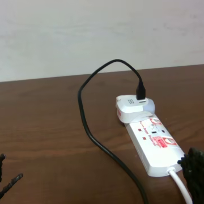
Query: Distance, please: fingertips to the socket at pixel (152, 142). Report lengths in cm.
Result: 23.9
